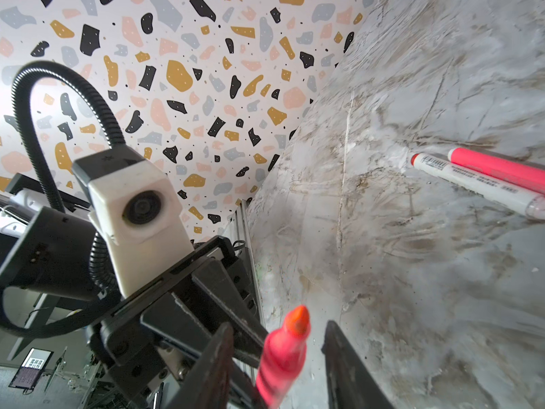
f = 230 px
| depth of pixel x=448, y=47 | 27.6 cm |
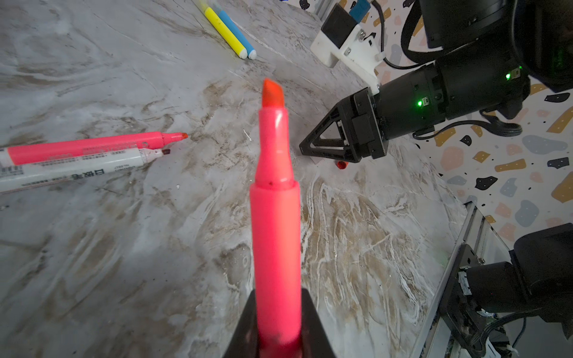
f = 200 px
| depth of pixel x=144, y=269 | 15.2 cm |
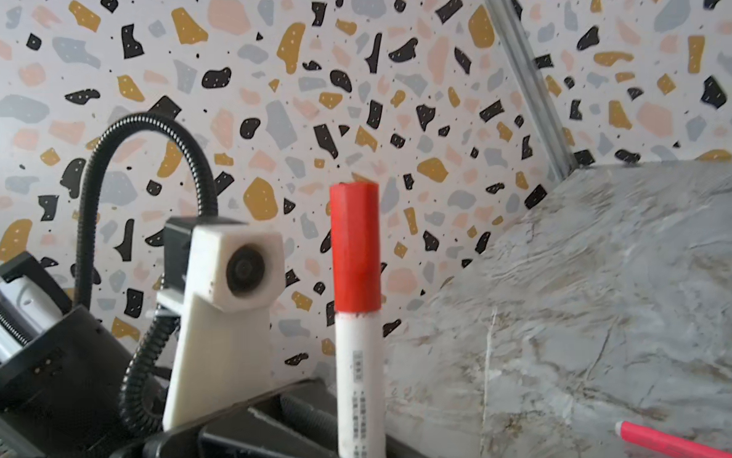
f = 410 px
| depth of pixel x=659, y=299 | 43.9 cm |
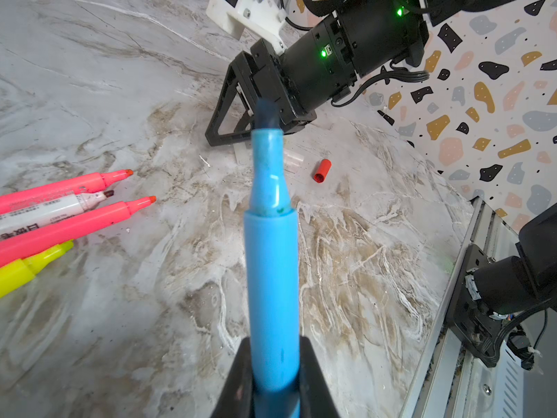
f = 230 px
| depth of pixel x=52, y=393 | 13.3 cm |
